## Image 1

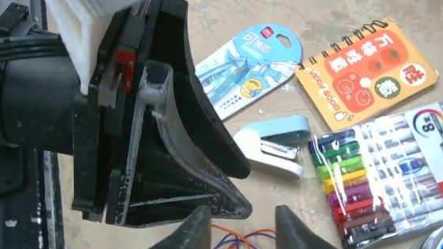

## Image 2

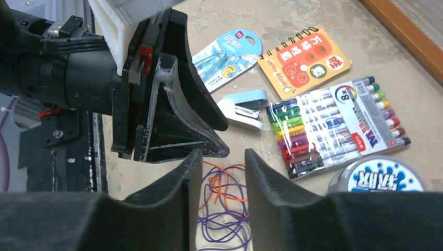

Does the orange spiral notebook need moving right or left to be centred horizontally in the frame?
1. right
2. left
2. left
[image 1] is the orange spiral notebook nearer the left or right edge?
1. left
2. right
2. right
